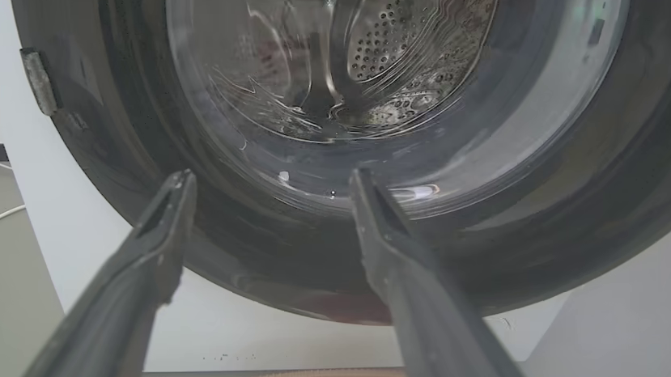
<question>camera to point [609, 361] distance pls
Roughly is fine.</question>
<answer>69 cm.</answer>
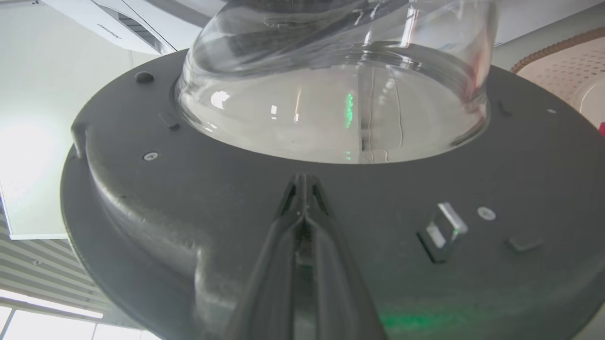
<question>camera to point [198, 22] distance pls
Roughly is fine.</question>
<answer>38 cm.</answer>
